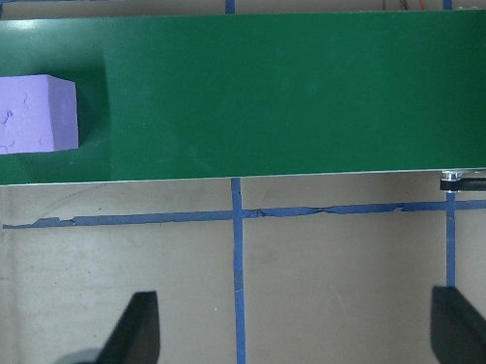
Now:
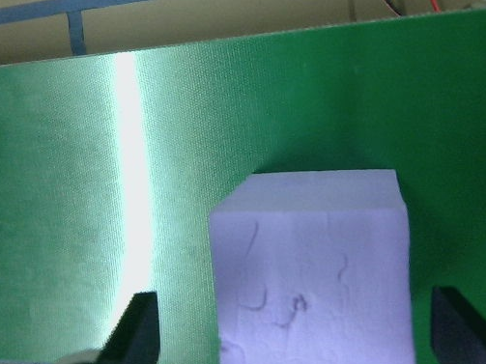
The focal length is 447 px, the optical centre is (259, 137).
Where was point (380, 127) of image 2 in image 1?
[417, 56]
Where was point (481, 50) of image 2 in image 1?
[456, 27]
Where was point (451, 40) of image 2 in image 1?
[446, 21]
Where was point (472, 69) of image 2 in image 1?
[453, 34]
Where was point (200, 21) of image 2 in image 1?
[305, 10]
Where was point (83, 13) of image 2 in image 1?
out of view
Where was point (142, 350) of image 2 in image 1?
on the gripper
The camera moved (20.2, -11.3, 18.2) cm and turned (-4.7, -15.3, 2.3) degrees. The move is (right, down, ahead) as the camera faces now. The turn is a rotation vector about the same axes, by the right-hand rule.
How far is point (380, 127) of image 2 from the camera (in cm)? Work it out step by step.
Same point in image 1: (417, 56)
Lens distortion: small
Without the rotation = (417, 56) rotated by (4.7, 15.3, -2.3) degrees = (570, -8)
Disparity in x = 570 - 380 = 190 px
Pixels from centre = 570 - 259 = 311 px
Depth = (focal length × move right - pixels from centre × move ahead) / disparity = (447 × 20.2 - 311 × 18.2) / 190 = (9029.4 - 5660.2) / 190 = 3369.2 / 190 = 17.7 cm
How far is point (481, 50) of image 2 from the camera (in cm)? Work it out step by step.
Same point in image 1: (456, 27)
Lens distortion: small
Without the rotation = (456, 27) rotated by (4.7, 15.3, -2.3) degrees = (624, -49)
Disparity in x = 624 - 481 = 143 px
Pixels from centre = 624 - 259 = 365 px
Depth = (focal length × move right - pixels from centre × move ahead) / disparity = (447 × 20.2 - 365 × 18.2) / 143 = (9029.4 - 6643) / 143 = 2386.4 / 143 = 16.7 cm
